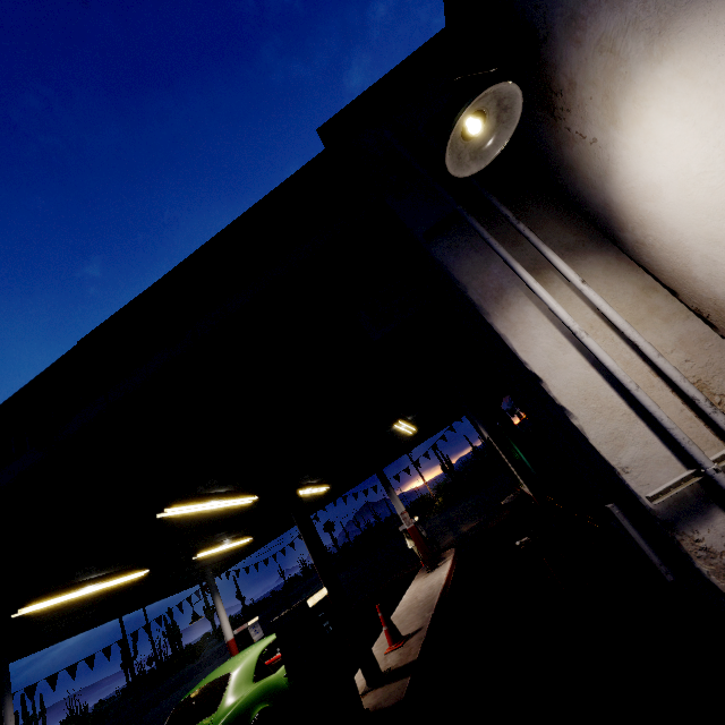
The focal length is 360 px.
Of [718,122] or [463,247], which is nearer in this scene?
[718,122]

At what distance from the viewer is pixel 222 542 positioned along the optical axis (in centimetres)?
1216

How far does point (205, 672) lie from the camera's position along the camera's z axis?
2136cm

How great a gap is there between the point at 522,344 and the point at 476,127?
126cm

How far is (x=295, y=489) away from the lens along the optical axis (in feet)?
21.7

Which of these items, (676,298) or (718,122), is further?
(676,298)

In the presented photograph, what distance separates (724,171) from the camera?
1467mm

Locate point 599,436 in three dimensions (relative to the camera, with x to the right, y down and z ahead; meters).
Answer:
(1.34, 0.42, 2.05)

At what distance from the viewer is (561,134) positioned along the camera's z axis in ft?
6.95

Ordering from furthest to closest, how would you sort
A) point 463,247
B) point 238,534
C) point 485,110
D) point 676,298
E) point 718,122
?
point 238,534
point 463,247
point 676,298
point 485,110
point 718,122

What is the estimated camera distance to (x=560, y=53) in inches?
70.8

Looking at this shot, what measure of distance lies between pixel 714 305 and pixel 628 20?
140 cm

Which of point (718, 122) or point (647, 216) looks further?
point (647, 216)

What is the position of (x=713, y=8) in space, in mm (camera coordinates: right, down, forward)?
(1153, -1164, 1192)

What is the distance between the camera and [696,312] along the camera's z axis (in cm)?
204

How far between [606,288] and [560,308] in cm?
36

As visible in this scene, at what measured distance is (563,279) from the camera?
234 centimetres

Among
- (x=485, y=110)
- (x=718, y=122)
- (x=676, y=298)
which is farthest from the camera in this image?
(x=676, y=298)

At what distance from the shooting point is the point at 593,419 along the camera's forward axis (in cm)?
208

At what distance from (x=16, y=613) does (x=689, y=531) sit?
33.4 feet

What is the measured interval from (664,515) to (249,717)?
601 cm

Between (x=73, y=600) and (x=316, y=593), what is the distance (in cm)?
783

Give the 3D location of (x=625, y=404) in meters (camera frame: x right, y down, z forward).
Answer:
(1.49, 0.24, 2.05)
